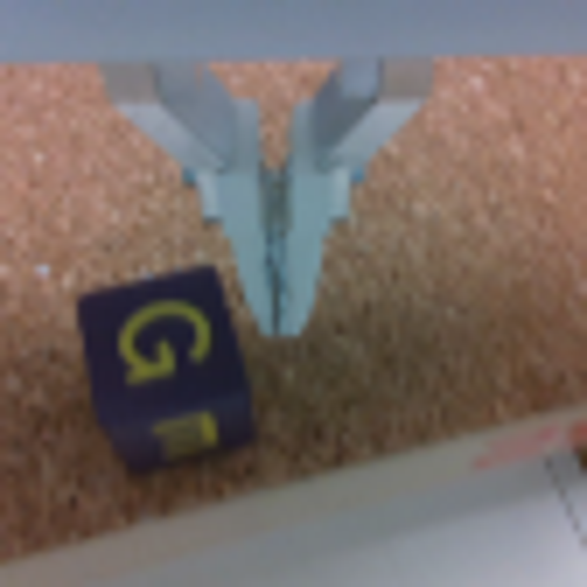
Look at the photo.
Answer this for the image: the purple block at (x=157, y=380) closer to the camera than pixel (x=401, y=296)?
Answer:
Yes
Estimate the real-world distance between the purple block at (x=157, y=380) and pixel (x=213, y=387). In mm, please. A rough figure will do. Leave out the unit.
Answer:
13
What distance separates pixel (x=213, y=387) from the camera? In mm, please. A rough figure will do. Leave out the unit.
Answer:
165
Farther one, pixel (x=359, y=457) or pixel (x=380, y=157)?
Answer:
pixel (x=380, y=157)
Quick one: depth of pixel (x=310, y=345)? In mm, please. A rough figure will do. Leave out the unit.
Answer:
208
